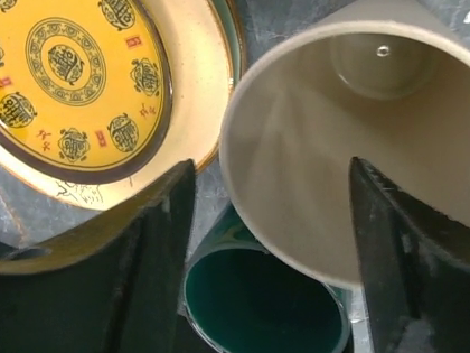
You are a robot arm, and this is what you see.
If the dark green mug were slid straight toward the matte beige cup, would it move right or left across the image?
right
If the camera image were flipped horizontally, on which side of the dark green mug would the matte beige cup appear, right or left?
left
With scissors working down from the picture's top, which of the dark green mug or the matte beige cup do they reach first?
the matte beige cup
